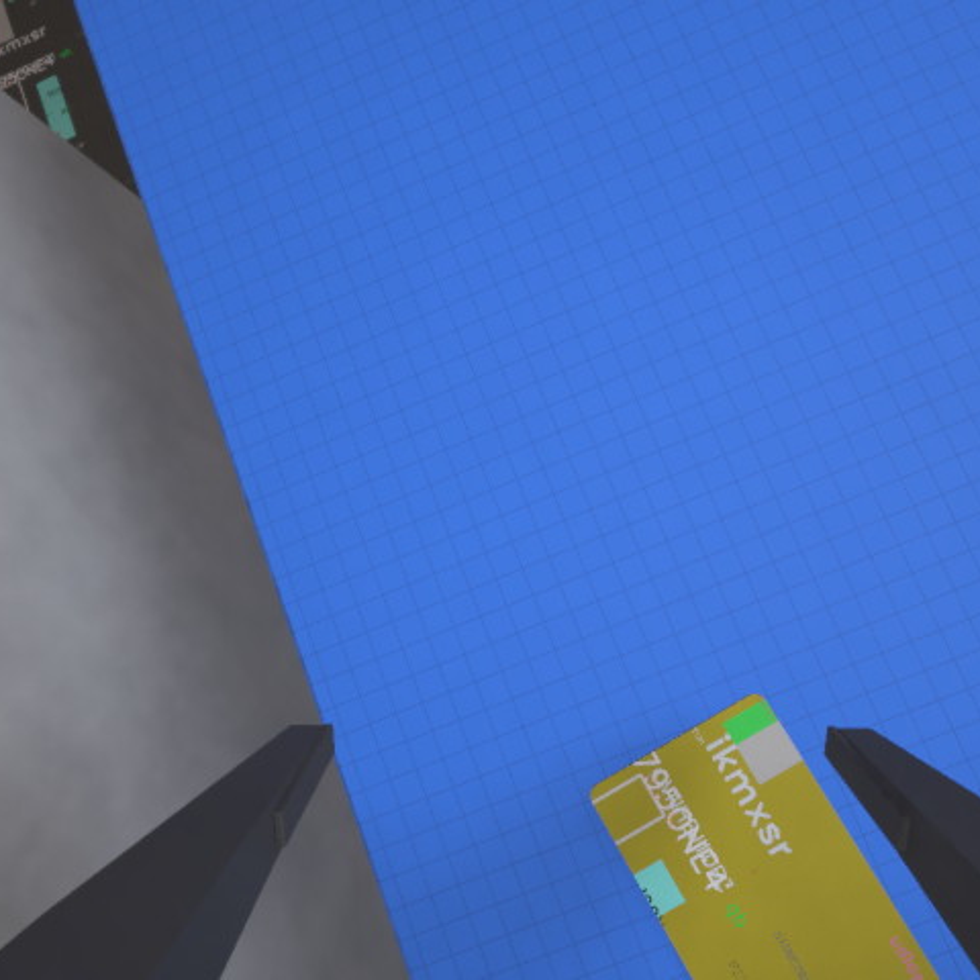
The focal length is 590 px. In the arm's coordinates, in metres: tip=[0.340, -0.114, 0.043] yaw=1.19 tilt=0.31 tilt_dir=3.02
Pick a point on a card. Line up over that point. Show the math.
Card: at (752, 858)
Going straight down, the gripper lands at: (579, 695)
Error right in the image ≈ 0.044 m
Error up in the image ≈ -0.040 m
Image right, in the arm's axes = (cos(yaw), sin(yaw)) = (cos(1.19), sin(1.19)) = (0.372, 0.928)
Image up, in the arm's axes = (-sin(yaw), cos(yaw)) = (-0.928, 0.372)
Move = error right · image right + error up · image up = 0.044 · (0.372, 0.928) + (-0.040) · (-0.928, 0.372) = (0.053, 0.026) m
Target = tip + move = (0.340, -0.114) + (0.053, 0.026) = (0.393, -0.088) m
Distance to move = √(0.053² + 0.026²) = 0.059 m
Lined up before moving (within 0.02 m)? 0.059 ≥ 0.02, so no
